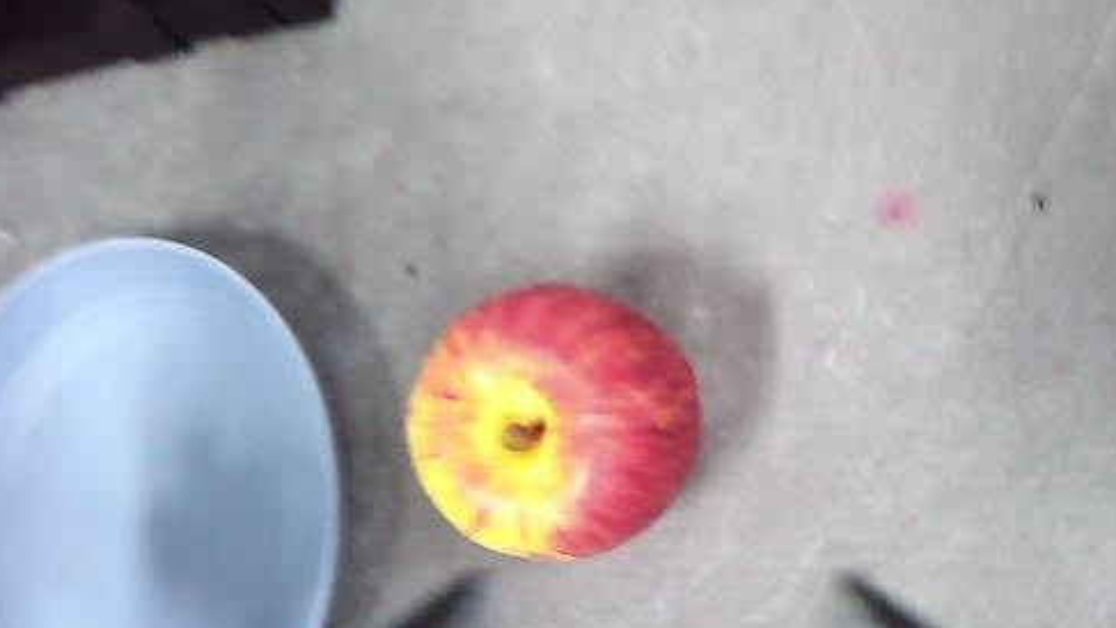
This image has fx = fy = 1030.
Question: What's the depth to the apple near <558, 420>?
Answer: Its depth is about 25.1 cm.

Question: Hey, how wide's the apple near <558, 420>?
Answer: My estimate is 7.2 cm.

